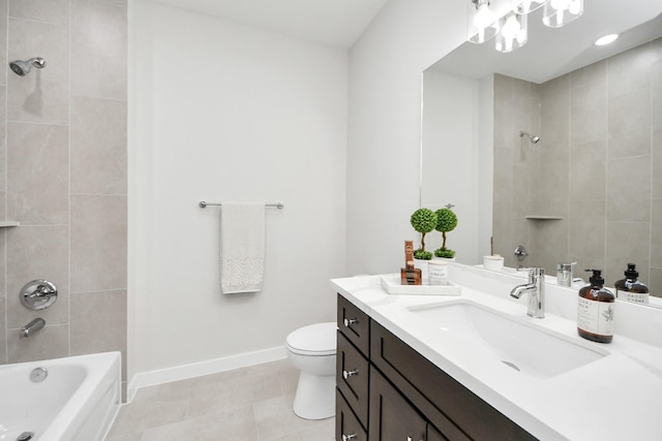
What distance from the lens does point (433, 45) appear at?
4.85 ft

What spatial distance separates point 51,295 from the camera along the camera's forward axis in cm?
159

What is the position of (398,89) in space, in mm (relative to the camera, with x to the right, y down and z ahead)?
(414, -802, 1761)

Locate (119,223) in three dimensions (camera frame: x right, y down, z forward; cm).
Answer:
(-126, 2, 172)

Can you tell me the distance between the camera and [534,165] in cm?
106

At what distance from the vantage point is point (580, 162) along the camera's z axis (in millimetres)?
935

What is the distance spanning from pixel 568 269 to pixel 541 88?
2.12 ft

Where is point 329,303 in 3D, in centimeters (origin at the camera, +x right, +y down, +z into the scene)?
(-1, 71, 247)

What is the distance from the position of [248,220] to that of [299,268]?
1.88 feet

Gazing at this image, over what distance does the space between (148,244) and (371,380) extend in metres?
1.69

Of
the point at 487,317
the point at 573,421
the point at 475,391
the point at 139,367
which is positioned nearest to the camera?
the point at 573,421

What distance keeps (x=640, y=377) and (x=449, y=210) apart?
88cm

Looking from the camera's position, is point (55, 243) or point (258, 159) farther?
point (258, 159)

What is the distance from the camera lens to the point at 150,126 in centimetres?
191

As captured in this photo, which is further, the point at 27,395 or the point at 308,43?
the point at 308,43

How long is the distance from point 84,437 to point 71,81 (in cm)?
179

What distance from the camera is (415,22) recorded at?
5.27 feet

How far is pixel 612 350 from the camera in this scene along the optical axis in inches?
27.8

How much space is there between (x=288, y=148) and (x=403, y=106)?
0.97m

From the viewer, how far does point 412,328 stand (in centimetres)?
81

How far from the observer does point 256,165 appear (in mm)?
2188

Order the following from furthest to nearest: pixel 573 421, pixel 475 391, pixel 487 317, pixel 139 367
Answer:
pixel 139 367
pixel 487 317
pixel 475 391
pixel 573 421

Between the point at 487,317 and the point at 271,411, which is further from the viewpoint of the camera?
the point at 271,411
